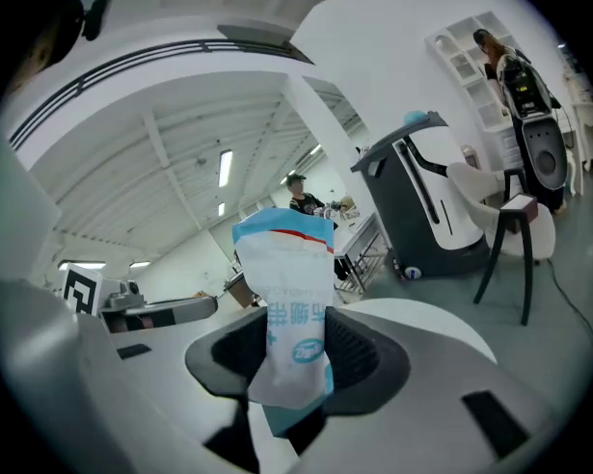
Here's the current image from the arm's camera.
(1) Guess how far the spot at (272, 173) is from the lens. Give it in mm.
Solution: 5045
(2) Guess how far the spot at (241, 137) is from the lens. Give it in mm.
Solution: 2251
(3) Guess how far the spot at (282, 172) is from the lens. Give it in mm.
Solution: 5110
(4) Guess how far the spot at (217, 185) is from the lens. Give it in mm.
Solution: 3300
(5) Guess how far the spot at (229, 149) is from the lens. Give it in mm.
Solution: 1982
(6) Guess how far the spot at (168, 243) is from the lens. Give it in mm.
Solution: 3636
